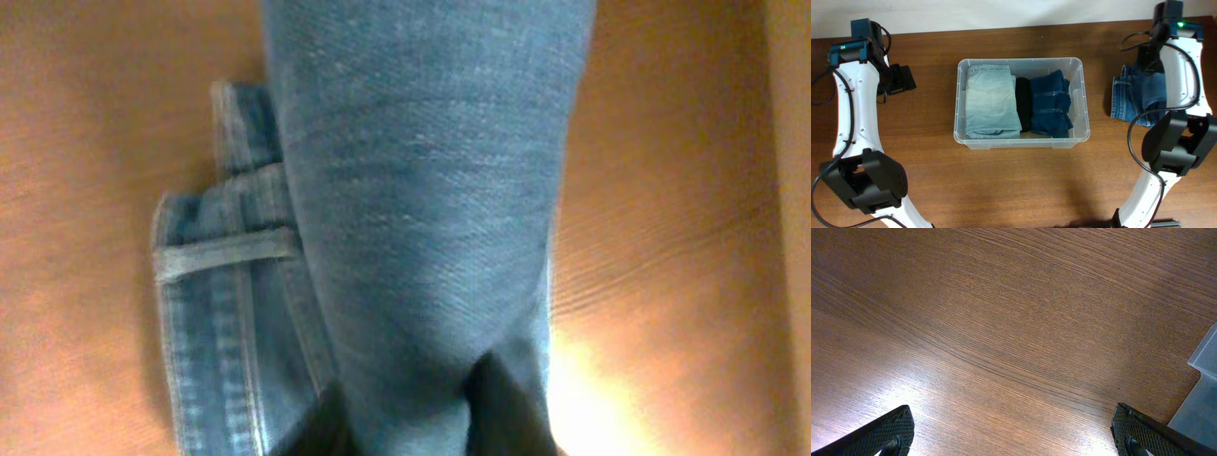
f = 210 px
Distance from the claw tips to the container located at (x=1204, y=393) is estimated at 29.3 cm.
